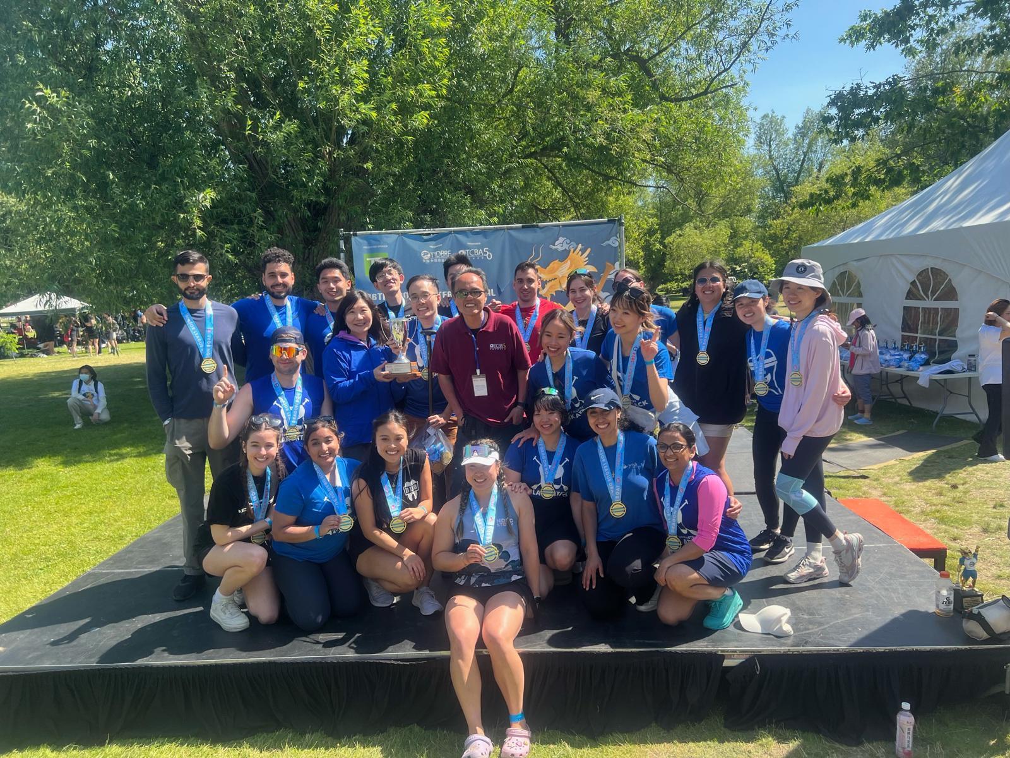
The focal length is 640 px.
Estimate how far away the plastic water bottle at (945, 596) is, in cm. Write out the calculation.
Edge pixels: (944, 570), (944, 617)
Real span ≈ 23.8 cm
Span in the image = 617 - 570 = 47 px
Distance = focal length * real span / span in the image = 640 * 23.8 / 47 = 324.1 cm
